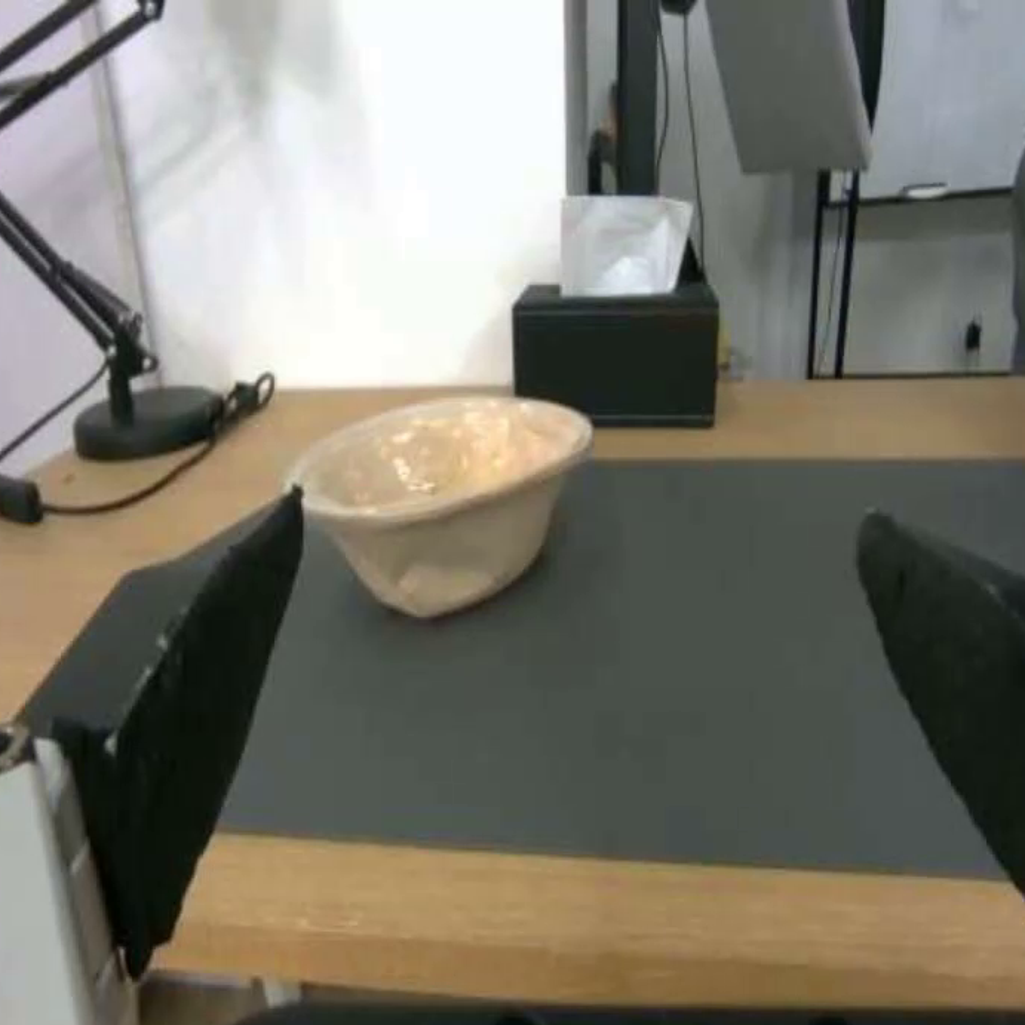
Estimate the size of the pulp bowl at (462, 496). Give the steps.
Actual size ≈ 15.7 cm
Opposite edges: (331, 542), (590, 452)
Apparent size = sqrt((590 - 331)^2 + (542 - 452)^2) = 274 px
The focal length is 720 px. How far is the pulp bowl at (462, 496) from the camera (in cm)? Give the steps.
Distance = focal length * actual size / apparent size = 720 * 15.7 / 274 = 41.3 cm
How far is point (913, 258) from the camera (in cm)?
268.1
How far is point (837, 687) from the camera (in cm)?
35.5
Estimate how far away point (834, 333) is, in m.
2.762
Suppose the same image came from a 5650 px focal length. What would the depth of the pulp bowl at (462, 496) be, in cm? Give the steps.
Distance = focal length * actual size / apparent size = 5650 * 15.7 / 274 = 323.7 cm
